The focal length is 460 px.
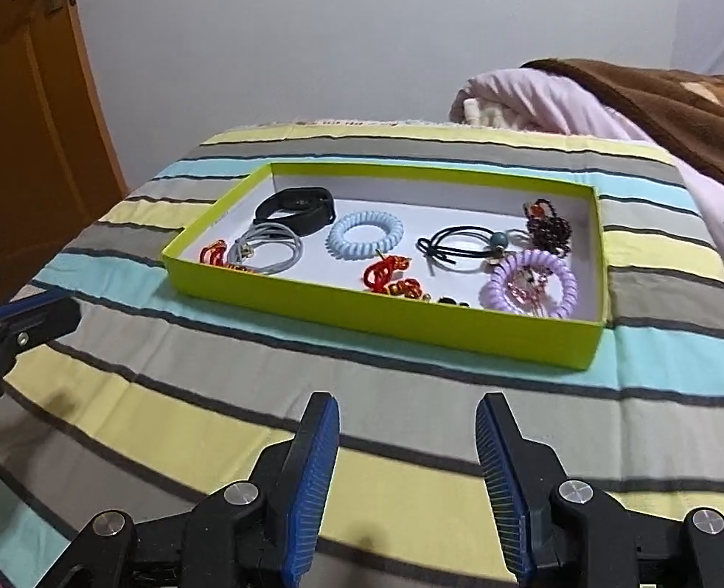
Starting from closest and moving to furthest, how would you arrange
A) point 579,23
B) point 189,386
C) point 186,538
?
point 186,538
point 189,386
point 579,23

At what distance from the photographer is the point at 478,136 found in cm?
46.2

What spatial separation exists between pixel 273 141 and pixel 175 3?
3.055 feet

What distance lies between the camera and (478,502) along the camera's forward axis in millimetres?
171

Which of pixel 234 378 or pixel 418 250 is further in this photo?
pixel 418 250

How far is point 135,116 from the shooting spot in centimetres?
122.6

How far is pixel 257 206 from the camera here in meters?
0.387

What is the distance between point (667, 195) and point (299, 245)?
32.0 centimetres

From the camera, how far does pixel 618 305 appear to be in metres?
0.241

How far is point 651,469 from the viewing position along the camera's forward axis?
0.161 m

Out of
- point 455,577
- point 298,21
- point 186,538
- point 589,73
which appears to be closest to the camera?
point 186,538

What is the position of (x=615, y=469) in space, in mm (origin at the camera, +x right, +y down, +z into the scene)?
(111, 79, 168)

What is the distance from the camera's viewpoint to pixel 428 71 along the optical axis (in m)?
1.299

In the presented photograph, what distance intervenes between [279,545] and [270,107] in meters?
1.394

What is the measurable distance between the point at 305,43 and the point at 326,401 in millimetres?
1331

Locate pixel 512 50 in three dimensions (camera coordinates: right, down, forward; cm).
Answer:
(48.2, -80.8, 128.3)

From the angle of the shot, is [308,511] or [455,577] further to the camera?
[455,577]

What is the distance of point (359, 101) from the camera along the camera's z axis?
4.356 ft

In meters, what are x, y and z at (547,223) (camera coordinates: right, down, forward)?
(0.122, -0.047, 0.279)

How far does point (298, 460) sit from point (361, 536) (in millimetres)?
99

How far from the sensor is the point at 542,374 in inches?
8.54

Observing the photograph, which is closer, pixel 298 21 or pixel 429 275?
pixel 429 275

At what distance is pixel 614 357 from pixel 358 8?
4.222 ft
